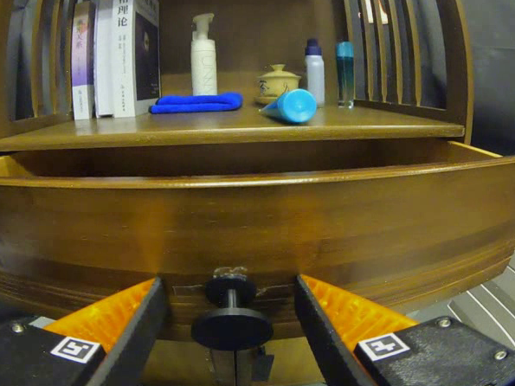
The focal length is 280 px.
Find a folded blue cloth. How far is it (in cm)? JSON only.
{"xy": [196, 103], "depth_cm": 41.7}
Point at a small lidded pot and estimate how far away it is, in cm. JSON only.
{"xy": [278, 82], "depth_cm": 43.9}
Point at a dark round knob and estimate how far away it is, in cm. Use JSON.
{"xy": [232, 324], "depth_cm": 10.6}
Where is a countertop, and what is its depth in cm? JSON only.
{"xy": [72, 137], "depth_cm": 23.8}
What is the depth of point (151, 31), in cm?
45.4
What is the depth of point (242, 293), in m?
0.135
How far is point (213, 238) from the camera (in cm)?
13.4
